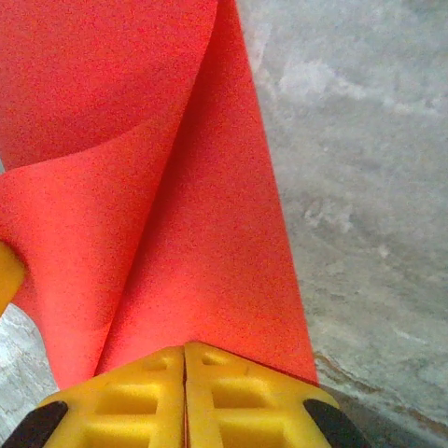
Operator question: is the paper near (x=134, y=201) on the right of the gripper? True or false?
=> False.
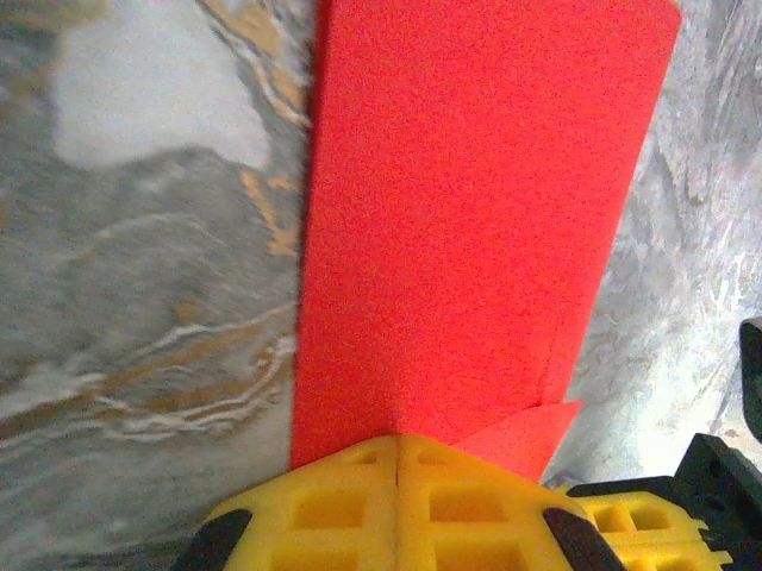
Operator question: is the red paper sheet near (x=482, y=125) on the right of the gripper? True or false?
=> True.
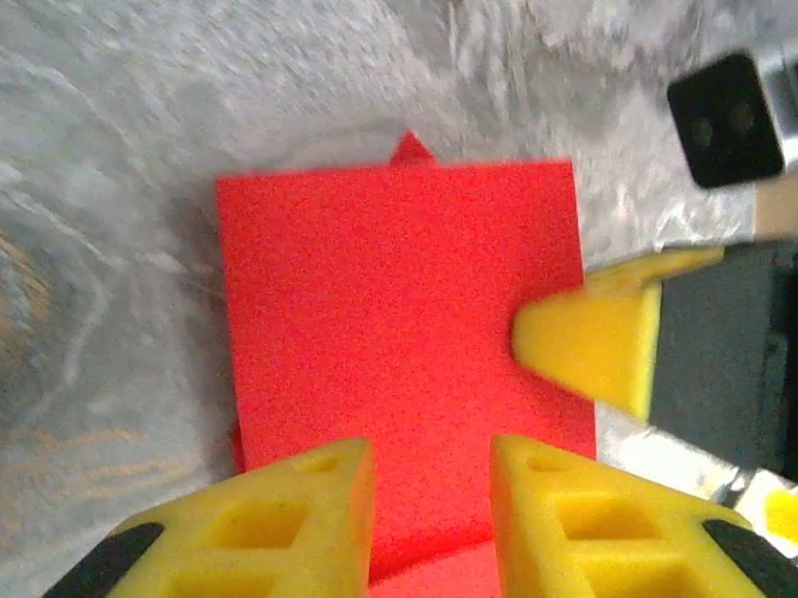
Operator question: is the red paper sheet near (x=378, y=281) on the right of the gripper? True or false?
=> False.
